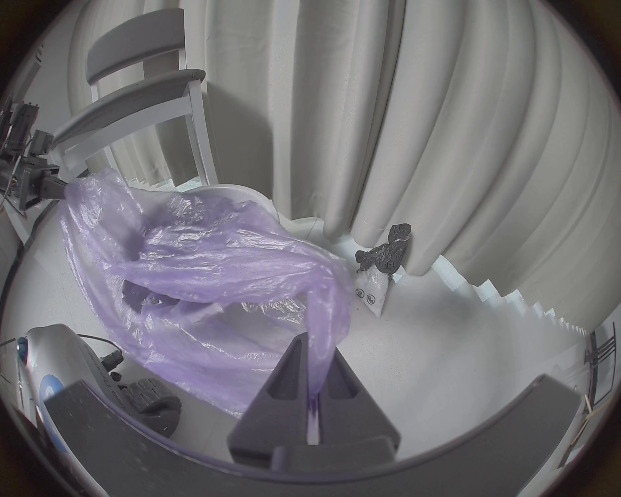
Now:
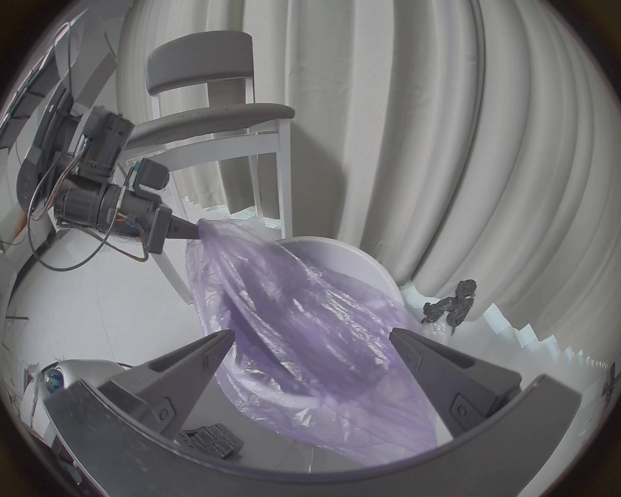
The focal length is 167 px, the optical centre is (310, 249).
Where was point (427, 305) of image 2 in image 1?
[360, 252]
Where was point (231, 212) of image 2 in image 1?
[176, 184]
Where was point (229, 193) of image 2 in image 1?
[171, 165]
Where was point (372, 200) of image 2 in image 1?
[293, 149]
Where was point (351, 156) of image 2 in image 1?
[273, 109]
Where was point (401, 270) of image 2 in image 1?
[331, 219]
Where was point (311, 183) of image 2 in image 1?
[238, 142]
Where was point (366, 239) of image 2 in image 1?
[296, 192]
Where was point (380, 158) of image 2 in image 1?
[293, 104]
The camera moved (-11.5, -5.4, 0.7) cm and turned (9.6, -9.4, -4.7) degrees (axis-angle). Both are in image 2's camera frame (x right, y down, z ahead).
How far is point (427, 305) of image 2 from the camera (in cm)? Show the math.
In image 1: (360, 252)
Lens distortion: too large to triangulate
Depth by eye ≈ 35.2 cm
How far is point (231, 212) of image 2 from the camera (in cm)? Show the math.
In image 1: (176, 184)
Lens distortion: too large to triangulate
Depth by eye ≈ 77.1 cm
